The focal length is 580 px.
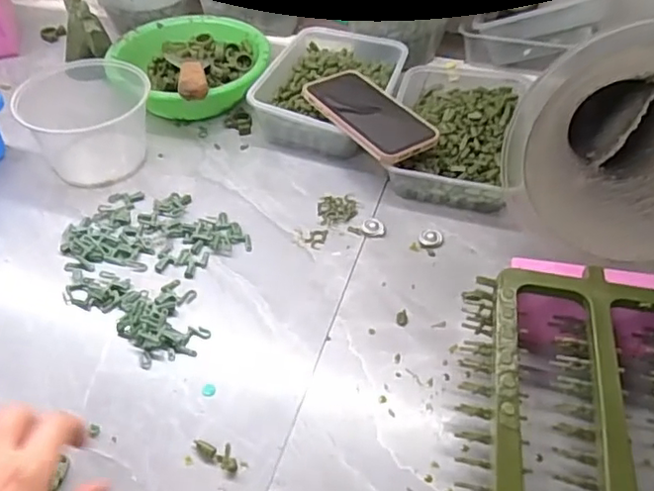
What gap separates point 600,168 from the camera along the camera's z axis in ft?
2.077

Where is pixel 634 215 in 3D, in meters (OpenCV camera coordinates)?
(0.296, -0.029, 0.584)

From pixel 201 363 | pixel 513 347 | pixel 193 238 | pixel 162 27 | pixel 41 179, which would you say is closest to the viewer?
pixel 513 347

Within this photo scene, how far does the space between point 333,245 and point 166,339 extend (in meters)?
0.190

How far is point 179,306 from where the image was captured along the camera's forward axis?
1.689ft

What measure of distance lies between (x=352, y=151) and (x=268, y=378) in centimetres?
30.3

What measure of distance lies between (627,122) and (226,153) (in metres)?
0.425

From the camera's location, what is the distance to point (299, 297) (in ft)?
1.748

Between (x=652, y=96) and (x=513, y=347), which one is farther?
(x=652, y=96)

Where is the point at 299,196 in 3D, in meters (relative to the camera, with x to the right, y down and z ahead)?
(-0.031, -0.053, 0.630)

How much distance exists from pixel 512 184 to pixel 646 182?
0.493 ft

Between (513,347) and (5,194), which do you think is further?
(5,194)

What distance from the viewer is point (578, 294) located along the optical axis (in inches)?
17.51

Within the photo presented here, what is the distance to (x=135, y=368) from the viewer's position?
1.548ft

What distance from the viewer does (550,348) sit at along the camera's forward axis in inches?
18.45

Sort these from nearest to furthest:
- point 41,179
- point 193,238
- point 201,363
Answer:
point 201,363, point 193,238, point 41,179

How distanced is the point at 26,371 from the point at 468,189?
45.3 cm

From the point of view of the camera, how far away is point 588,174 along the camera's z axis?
0.621m

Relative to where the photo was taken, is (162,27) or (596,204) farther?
(162,27)

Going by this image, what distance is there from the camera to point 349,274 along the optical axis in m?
0.555

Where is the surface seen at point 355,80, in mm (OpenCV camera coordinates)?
(33, -196, 694)

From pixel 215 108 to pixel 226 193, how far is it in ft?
0.531

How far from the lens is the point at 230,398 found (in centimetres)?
45.8
